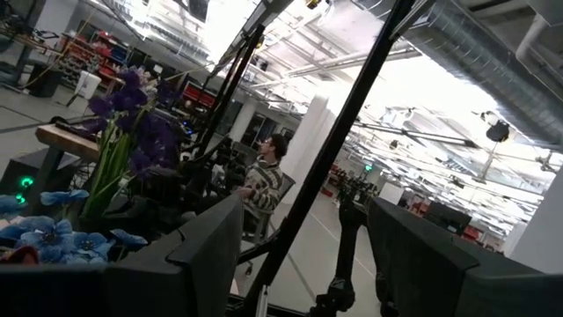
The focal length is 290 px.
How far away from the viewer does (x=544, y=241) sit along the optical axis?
2.57 metres

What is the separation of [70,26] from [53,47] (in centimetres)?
47.8

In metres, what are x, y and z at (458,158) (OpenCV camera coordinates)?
(2.885, -0.046, 4.650)

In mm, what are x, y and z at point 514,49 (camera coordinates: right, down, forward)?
(2204, -1060, 2689)

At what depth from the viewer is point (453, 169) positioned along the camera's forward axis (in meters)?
4.66

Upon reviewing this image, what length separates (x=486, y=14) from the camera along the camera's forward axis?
253.4 centimetres

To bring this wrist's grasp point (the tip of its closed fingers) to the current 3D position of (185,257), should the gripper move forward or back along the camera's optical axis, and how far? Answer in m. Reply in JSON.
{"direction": "back", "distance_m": 0.047}

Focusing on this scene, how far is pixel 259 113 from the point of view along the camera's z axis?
211.89 inches

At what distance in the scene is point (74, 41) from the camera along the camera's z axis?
4.96 m

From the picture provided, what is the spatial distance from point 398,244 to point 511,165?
5149mm

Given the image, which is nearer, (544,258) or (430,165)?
(544,258)

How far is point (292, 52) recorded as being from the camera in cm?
490.8

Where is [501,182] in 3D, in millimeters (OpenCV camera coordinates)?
(3253, 325, 4194)

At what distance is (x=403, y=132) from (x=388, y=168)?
698mm

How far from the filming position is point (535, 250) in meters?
2.62

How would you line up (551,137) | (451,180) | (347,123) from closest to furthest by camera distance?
(347,123) < (551,137) < (451,180)

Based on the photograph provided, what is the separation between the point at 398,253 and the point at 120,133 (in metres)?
0.36

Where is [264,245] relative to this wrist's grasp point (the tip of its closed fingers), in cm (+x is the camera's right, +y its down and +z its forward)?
(-6.0, 20.0, 63.0)

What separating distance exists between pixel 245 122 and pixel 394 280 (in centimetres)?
539.9

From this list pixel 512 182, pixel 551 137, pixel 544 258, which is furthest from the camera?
pixel 512 182

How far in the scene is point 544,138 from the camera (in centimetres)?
313.1

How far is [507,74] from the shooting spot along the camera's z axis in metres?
2.68

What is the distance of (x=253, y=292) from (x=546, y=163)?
444.1cm

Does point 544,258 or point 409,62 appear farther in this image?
point 409,62

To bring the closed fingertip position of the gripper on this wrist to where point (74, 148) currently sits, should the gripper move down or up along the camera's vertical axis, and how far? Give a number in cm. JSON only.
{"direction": "up", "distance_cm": 8.5}

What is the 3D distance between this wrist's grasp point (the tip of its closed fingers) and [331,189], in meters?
5.37

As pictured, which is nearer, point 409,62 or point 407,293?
point 407,293
